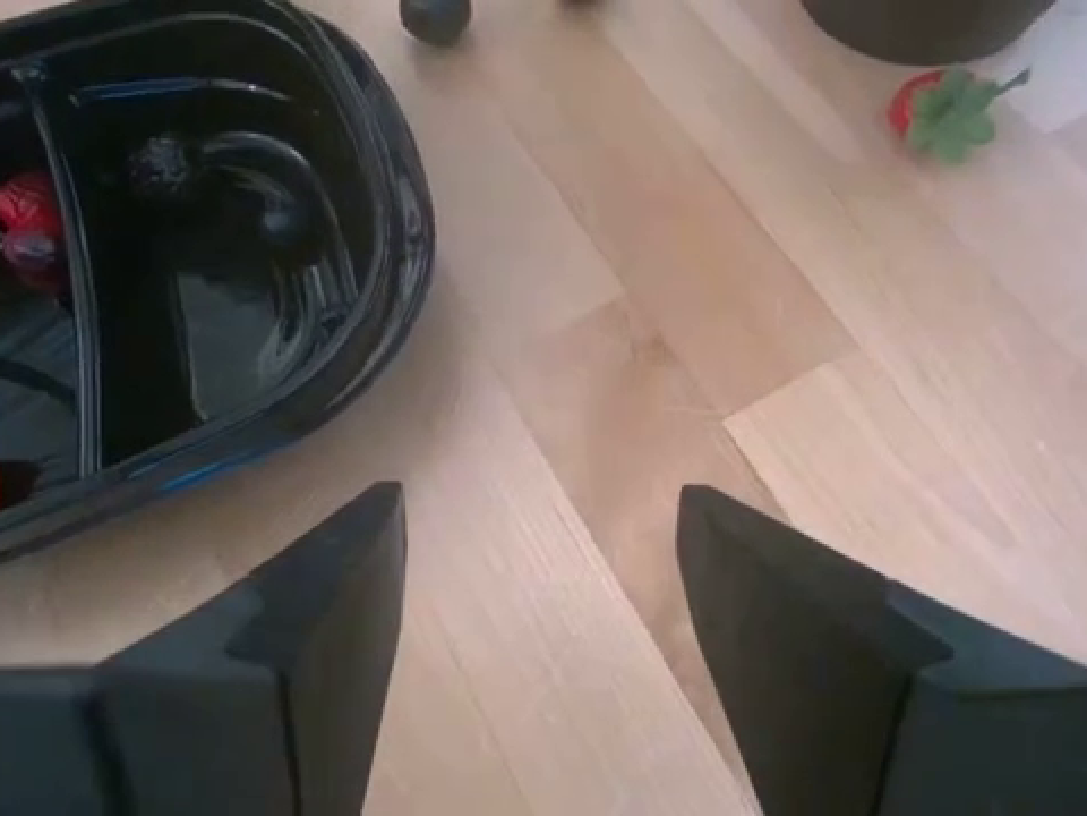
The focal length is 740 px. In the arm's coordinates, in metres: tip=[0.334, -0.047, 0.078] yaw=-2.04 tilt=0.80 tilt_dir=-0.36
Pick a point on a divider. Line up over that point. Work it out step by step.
Divider: at (82, 307)
Where the gripper would land: (564, 625)
Offset right in the image ~ -0.122 m
Offset up in the image ~ 0.076 m
Image right, in the arm's axes = (cos(yaw), sin(yaw)) = (cos(-2.04), sin(-2.04)) = (-0.452, -0.892)
Image up, in the arm's axes = (-sin(yaw), cos(yaw)) = (0.892, -0.452)
Move = offset right * image right + offset up * image up = -0.122 * (-0.452, -0.892) + 0.076 * (0.892, -0.452) = (0.123, 0.074) m
Goal = tip + move = (0.334, -0.047) + (0.123, 0.074) = (0.457, 0.027) m
Distance to move = sqrt(0.123**2 + 0.074**2) = 0.144 m
Lined up before the move (within 0.02 m)? 0.144 >= 0.02, so no
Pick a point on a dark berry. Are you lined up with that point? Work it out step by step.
Dark berry: at (164, 166)
Where the gripper would land: (564, 625)
Offset right in the image ~ -0.119 m
Offset up in the image ~ 0.137 m
Image right, in the arm's axes = (cos(yaw), sin(yaw)) = (cos(-2.04), sin(-2.04)) = (-0.452, -0.892)
Image up, in the arm's axes = (-sin(yaw), cos(yaw)) = (0.892, -0.452)
Move = offset right * image right + offset up * image up = -0.119 * (-0.452, -0.892) + 0.137 * (0.892, -0.452) = (0.176, 0.044) m
Goal = tip + move = (0.334, -0.047) + (0.176, 0.044) = (0.510, -0.003) m
Distance to move = sqrt(0.176**2 + 0.044**2) = 0.181 m
Lined up (within 0.02 m)? 0.181 >= 0.02, so no
